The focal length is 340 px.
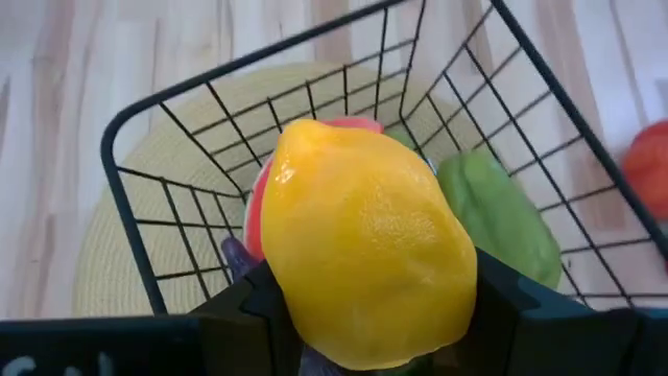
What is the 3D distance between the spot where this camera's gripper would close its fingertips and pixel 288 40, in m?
0.117

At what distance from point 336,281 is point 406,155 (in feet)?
0.110

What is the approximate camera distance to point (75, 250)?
10.63 inches

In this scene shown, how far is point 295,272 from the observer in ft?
0.245

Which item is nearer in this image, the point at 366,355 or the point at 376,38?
the point at 366,355

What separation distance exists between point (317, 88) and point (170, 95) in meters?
0.164

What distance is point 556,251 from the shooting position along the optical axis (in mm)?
185

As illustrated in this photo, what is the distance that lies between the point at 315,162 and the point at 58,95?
0.339 metres

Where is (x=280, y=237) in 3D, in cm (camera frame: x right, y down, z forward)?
(-1.3, 1.1, 7.7)

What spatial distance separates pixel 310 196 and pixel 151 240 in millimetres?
248

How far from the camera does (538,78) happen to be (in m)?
0.313

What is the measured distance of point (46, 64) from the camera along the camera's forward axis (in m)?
0.306

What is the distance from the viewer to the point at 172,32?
1.033ft

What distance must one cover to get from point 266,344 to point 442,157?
10.29 inches

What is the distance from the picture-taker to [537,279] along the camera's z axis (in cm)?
17.6

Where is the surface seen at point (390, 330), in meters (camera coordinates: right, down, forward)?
(0.012, 0.032, 0.077)

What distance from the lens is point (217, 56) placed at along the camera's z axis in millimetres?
310

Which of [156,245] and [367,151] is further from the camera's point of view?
[156,245]

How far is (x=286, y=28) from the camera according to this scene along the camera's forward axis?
12.53 inches

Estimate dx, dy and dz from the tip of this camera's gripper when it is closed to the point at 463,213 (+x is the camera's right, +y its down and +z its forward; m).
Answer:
(0.065, -0.006, 0.090)

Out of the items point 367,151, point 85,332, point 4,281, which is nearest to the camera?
point 85,332

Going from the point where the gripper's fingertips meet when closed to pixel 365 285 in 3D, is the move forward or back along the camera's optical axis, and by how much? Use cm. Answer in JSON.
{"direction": "back", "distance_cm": 3.6}

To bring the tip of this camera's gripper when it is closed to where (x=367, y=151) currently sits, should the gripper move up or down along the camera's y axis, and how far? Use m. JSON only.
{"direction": "up", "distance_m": 0.028}

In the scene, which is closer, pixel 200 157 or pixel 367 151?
pixel 367 151

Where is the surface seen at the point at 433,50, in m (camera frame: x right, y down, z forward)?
(0.091, -0.132, 0.317)

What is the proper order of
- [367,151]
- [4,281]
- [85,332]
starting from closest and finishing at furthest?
[85,332], [367,151], [4,281]

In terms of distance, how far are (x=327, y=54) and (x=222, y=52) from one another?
9.7 cm
